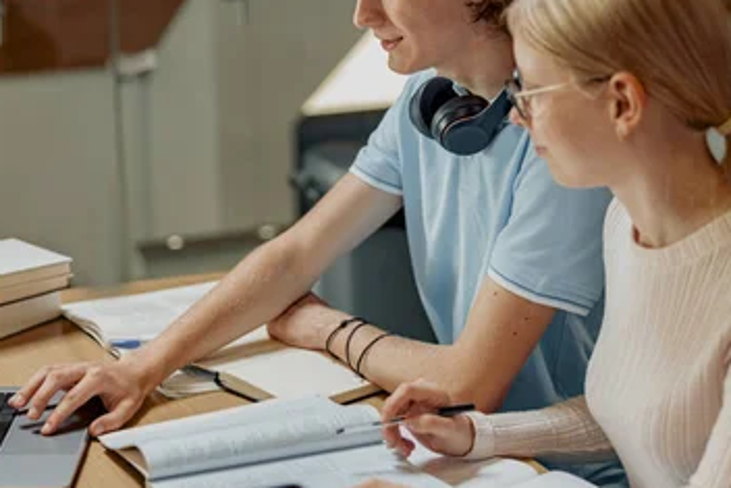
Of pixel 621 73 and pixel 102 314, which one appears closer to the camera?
pixel 621 73

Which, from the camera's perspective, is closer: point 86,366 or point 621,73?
point 621,73

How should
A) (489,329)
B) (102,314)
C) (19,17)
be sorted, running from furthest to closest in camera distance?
1. (19,17)
2. (102,314)
3. (489,329)

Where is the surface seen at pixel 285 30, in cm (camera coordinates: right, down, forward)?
(-19, -52, 375)

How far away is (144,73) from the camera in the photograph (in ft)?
12.2

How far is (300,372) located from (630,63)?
66 centimetres

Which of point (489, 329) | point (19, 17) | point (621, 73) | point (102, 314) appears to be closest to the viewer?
point (621, 73)

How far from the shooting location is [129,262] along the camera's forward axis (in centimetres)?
378

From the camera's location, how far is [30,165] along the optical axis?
3602 millimetres

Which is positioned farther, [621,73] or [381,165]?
[381,165]

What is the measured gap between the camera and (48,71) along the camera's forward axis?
12.0 ft

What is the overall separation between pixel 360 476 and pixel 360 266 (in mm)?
1602

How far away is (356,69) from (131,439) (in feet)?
7.87

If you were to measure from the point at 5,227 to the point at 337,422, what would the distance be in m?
2.19

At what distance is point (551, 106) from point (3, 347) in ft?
2.95

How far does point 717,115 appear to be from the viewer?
136cm

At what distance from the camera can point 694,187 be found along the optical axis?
4.66ft

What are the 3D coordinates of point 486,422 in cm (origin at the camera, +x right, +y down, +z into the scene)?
(12, 18, 157)

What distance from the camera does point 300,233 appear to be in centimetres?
205

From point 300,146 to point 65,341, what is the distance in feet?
6.25

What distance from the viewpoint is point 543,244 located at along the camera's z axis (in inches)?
68.4

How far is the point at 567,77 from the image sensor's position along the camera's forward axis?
4.54 ft

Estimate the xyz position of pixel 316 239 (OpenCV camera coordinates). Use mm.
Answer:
(-64, -5, 2044)
